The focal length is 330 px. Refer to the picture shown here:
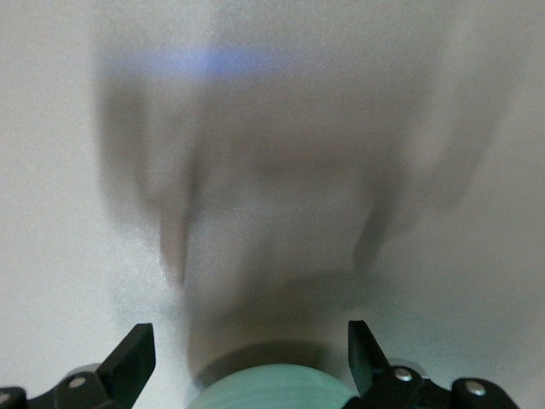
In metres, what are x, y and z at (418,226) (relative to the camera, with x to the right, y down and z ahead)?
(0.068, 0.010, 0.156)

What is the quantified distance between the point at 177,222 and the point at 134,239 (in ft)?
0.075

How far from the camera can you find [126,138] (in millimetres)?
128

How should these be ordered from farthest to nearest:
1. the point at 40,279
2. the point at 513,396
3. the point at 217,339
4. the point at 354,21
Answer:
the point at 513,396
the point at 217,339
the point at 40,279
the point at 354,21

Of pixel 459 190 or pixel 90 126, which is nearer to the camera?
pixel 90 126

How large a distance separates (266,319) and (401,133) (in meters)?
0.118

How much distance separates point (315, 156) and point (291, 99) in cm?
2.5

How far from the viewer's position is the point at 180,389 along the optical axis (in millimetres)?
206

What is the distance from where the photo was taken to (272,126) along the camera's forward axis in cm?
12.9

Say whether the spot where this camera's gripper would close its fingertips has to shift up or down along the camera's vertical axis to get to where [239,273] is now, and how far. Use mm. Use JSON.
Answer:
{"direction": "up", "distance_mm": 26}

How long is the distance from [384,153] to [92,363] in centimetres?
19.6

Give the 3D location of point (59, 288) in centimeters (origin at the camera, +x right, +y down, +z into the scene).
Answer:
(-10.8, 4.1, 16.3)

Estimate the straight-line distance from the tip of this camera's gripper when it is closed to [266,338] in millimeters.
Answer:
29

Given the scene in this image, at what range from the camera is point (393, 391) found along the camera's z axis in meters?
0.096

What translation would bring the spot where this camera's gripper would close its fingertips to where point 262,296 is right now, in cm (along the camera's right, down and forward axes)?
(0.5, -1.2, 0.9)

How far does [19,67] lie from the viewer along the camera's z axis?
4.49 inches

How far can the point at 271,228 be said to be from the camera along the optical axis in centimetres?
15.3

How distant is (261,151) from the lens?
0.134m

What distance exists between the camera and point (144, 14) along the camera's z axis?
0.356 ft

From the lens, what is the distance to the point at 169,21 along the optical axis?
0.361 feet

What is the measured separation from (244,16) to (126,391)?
0.140 metres

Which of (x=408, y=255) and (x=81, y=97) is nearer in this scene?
(x=81, y=97)

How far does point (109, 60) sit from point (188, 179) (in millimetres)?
51

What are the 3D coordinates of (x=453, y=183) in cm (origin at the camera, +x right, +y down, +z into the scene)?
(8.0, -1.0, 14.6)

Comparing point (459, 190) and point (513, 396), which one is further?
point (513, 396)

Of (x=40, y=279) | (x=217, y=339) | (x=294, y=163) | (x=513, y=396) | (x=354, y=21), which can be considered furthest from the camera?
(x=513, y=396)

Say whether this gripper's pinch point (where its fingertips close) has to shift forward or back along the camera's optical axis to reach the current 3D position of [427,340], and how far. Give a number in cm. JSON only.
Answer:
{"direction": "forward", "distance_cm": 3.1}
